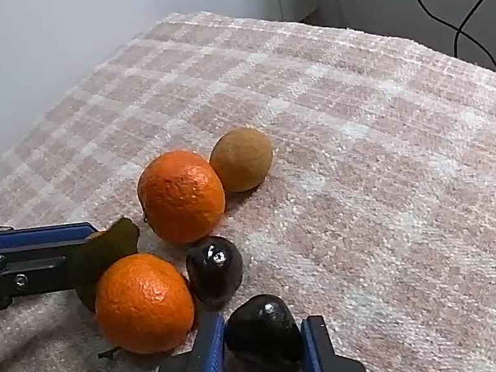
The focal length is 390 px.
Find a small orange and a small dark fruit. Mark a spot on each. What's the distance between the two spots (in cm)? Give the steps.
Small orange: at (145, 303), depth ≈ 12.5 cm
Small dark fruit: at (265, 334), depth ≈ 11.4 cm
Offset across the image ≈ 4.0 cm
Depth offset = 12.5 - 11.4 = 1.1 cm
Total distance = √(offset across the image² + depth offset²) = √(4.0² + 1.1²) = 4.1 cm
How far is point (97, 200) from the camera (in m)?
0.201
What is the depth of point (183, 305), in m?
0.133
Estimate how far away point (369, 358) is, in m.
0.121
